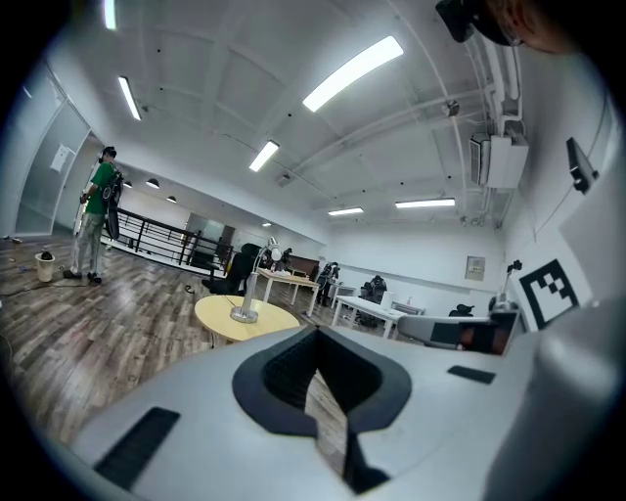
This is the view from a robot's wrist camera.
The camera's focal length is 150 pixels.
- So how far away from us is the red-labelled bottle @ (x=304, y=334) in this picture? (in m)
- I don't see a red-labelled bottle.
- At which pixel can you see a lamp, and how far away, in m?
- (x=249, y=295), 0.73 m
